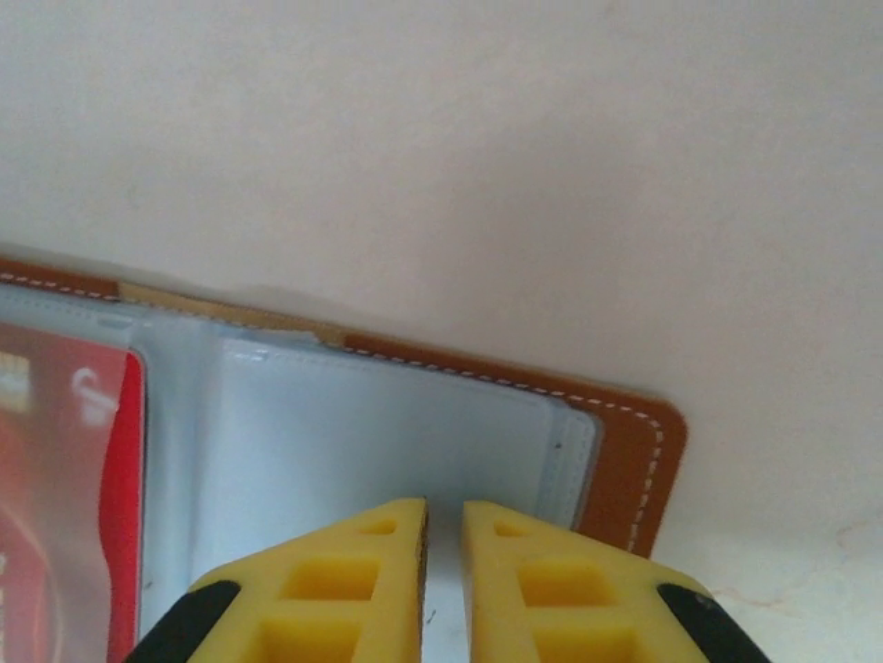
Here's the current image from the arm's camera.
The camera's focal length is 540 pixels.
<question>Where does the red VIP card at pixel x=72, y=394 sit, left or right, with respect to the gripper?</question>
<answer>Left.</answer>
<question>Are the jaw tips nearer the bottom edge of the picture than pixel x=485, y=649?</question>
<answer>No.</answer>
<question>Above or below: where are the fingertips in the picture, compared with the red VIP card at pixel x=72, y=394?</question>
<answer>Below.</answer>
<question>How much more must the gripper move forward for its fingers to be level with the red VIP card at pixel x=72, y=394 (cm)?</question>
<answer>1.5cm.</answer>
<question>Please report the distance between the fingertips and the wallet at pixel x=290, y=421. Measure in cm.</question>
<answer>3.3cm.</answer>
